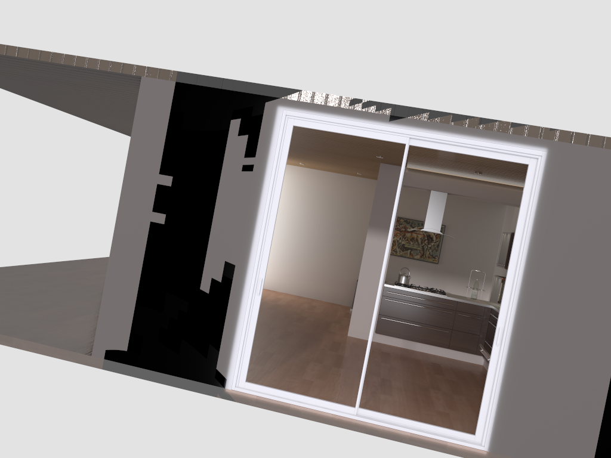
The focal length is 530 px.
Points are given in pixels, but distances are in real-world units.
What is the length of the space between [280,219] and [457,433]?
7216 millimetres

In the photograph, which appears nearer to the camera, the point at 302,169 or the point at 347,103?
the point at 347,103

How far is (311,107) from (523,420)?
3.26 metres

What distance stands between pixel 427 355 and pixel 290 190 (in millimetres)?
4833

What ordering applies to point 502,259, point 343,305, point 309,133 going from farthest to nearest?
1. point 343,305
2. point 502,259
3. point 309,133

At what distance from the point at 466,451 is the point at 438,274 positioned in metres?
6.48

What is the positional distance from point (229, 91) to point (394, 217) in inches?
74.6

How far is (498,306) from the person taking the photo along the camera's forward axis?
8122mm

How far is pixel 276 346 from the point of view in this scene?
22.0 ft

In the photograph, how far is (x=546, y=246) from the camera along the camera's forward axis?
14.6 ft

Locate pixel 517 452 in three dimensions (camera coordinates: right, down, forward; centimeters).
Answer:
(179, 189, 448)

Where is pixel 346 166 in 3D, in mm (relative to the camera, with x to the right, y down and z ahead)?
(743, -1118, 9484)

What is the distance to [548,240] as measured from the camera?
4452mm

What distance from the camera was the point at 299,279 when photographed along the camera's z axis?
11.2 metres

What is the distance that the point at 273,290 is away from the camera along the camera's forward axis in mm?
11302

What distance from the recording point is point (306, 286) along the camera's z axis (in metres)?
11.2

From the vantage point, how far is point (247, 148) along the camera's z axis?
4.83 m

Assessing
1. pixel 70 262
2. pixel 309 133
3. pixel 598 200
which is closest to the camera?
pixel 598 200

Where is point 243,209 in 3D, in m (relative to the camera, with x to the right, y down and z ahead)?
(-0.56, -0.18, 4.83)

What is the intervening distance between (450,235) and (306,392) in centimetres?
649

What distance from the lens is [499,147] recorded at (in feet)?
14.8

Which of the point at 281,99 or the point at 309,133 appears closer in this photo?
the point at 281,99
